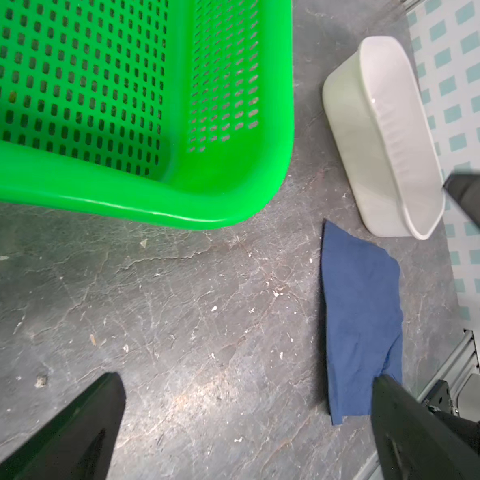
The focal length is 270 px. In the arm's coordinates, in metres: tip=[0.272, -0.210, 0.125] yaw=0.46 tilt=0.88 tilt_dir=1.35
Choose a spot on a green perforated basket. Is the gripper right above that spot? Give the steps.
Green perforated basket: pixel (62, 177)
Spot straight below the gripper: (136, 341)
Error right in the picture: about -0.057 m
Error up in the picture: about 0.067 m
Picture right, in the arm's axes = (cos(yaw), sin(yaw)) = (cos(0.46), sin(0.46)) = (0.896, 0.444)
Picture up, in the arm's axes = (-sin(yaw), cos(yaw)) = (-0.444, 0.896)
Move = error right * picture right + error up * picture up = -0.057 * (0.896, 0.444) + 0.067 * (-0.444, 0.896) = (-0.081, 0.035) m
Goal = tip + move = (0.272, -0.210) + (-0.081, 0.035) = (0.191, -0.175) m
Distance to move = sqrt((-0.081)^2 + 0.035^2) = 0.088 m
Lined up (within 0.02 m)? 0.088 >= 0.02, so no
